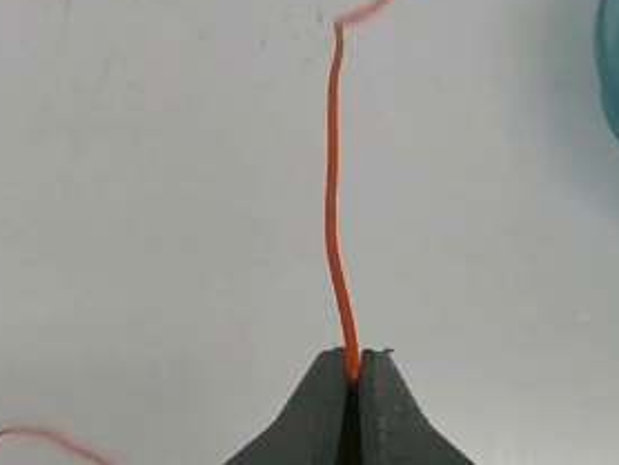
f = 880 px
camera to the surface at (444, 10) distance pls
The depth is 52.7 cm.
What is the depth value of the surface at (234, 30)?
52.0 cm from the camera.
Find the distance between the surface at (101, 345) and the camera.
I'd say 46.7 cm.
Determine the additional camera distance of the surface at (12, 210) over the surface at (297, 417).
Around 37.8 cm, I think.
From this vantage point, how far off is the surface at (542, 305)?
Looks like 47.7 cm.
